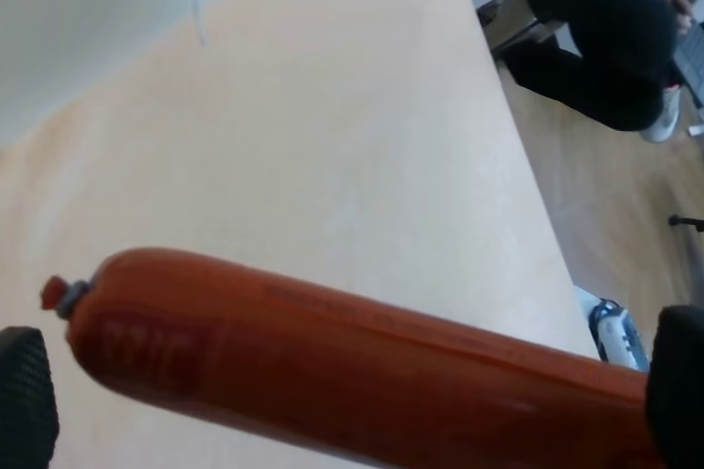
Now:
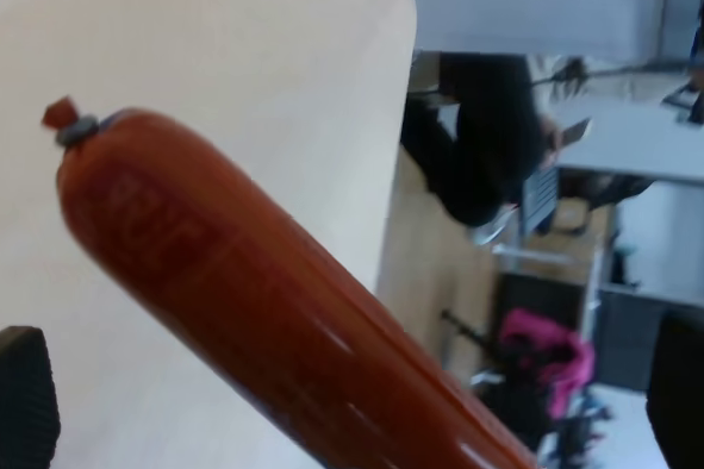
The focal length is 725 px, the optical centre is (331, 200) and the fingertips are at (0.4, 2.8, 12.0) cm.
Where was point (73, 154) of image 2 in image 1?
[68, 323]
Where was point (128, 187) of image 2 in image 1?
[114, 333]
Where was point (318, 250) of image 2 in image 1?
[337, 300]
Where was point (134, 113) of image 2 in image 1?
[109, 262]
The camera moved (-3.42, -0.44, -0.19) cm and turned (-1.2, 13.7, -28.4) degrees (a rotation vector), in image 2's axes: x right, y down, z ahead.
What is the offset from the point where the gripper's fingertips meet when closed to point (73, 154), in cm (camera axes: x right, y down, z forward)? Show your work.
In image 1: (68, 323)
Lens distortion: small
Corrected for the turn = (68, 323) rotated by (1.2, -13.7, 28.4) degrees = (-172, 119)
Disparity in x = -172 - 73 = -245 px
Pixels from centre = -172 - 331 = -503 px
Depth = (focal length × move right - pixels from centre × move ahead) / disparity = (725 × (-3.42) - (-503) × (-0.19)) / (-245) = (-2479.5 - 95.57) / (-245) = -2575.07 / (-245) = 10.5 cm
Right of the camera = (x - centre x) × depth / focal length = (73 - 331) × 10.5 / 725 = -3.7 cm
Down from the camera = (y - centre y) × depth / focal length = (154 - 200) × 10.5 / 725 = -0.7 cm
From the fingertips = (right, down, depth) - fingertips = (-3.7, -0.7, 10.5) - (0.4, 2.8, 12.0) = (-4.1, -3.5, -1.5) cm
Between the fingers? no
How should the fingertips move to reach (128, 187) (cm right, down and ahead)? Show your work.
In image 1: (114, 333)
Lens distortion: small
Corrected for the turn = (114, 333) rotated by (1.2, -13.7, 28.4) degrees = (-126, 154)
Disparity in x = -126 - 128 = -254 px
Pixels from centre = -126 - 331 = -457 px
Depth = (focal length × move right - pixels from centre × move ahead) / disparity = (725 × (-3.42) - (-457) × (-0.19)) / (-254) = (-2479.5 - 86.83) / (-254) = -2566.33 / (-254) = 10.1 cm
Right of the camera = (x - centre x) × depth / focal length = (128 - 331) × 10.1 / 725 = -2.8 cm
Down from the camera = (y - centre y) × depth / focal length = (187 - 200) × 10.1 / 725 = -0.2 cm
From the fingertips = (right, down, depth) - fingertips = (-2.8, -0.2, 10.1) - (0.4, 2.8, 12.0) = (-3.2, -3.0, -1.9) cm
Between the fingers? no
